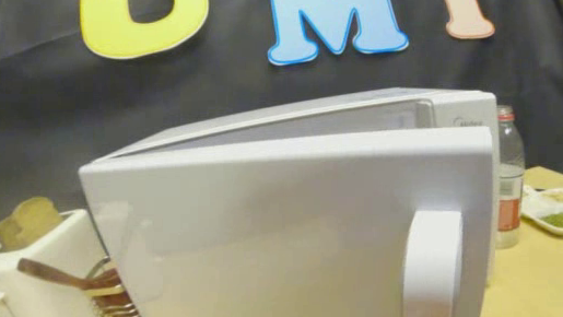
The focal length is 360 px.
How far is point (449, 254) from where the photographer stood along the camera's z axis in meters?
0.120

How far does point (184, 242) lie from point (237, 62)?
0.600 m

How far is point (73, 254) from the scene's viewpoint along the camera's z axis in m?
0.457

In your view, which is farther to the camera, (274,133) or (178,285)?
(274,133)

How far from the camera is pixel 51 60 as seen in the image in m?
0.651

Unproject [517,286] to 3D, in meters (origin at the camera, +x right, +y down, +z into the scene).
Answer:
(0.306, 0.182, 0.349)

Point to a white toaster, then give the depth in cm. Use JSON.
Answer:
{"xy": [34, 297], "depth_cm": 34.1}

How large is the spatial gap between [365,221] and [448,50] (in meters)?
0.867

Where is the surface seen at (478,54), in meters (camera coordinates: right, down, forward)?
(0.545, -0.351, 0.838)

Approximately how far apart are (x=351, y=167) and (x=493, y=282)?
375mm

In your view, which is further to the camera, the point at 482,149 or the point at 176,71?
the point at 176,71

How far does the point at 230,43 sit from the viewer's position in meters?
0.748

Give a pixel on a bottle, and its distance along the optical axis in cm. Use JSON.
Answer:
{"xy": [509, 177], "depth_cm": 41.4}

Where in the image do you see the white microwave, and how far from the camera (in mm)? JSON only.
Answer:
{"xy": [303, 122], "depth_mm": 339}

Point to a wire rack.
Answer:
(115, 306)

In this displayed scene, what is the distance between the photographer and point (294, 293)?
0.198m

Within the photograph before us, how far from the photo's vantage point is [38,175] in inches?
25.85

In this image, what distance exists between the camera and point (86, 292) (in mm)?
385

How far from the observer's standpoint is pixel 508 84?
33.03 inches

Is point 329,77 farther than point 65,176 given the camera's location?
Yes

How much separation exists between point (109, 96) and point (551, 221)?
2.972 ft
